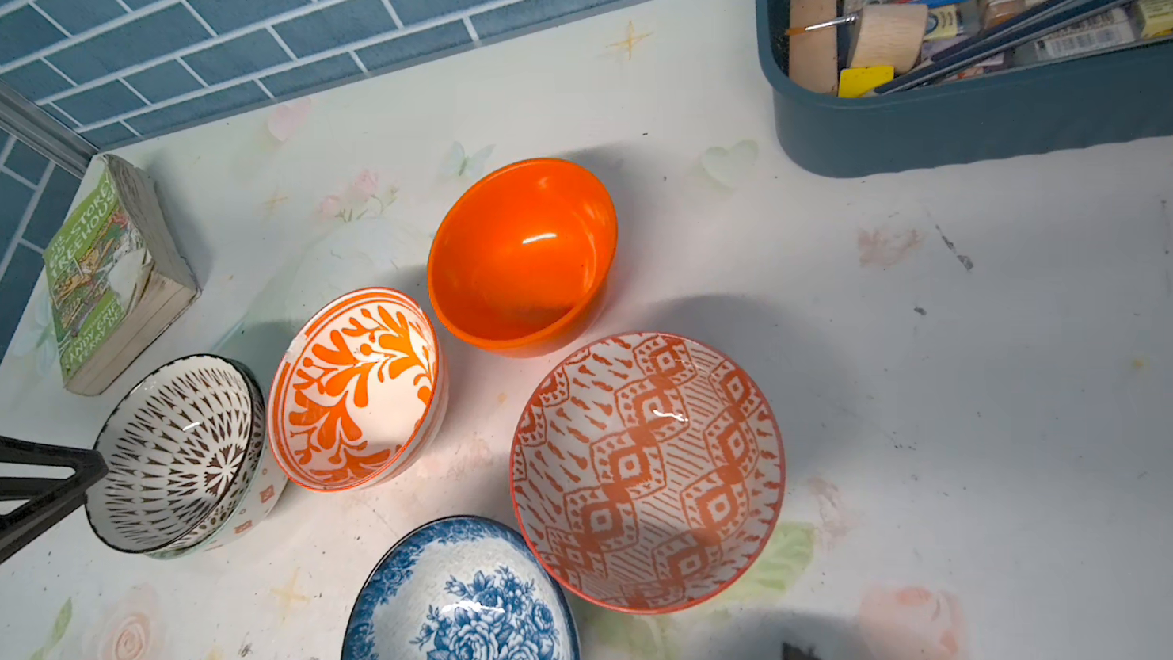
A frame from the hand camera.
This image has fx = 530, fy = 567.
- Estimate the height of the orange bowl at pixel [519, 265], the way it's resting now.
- 5.6 centimetres
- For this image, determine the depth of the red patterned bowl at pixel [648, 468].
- 27.7 centimetres
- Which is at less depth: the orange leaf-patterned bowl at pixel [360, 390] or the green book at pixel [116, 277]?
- the orange leaf-patterned bowl
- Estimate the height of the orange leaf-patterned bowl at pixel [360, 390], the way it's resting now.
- 5.9 centimetres
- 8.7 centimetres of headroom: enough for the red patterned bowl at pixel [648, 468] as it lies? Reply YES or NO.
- YES
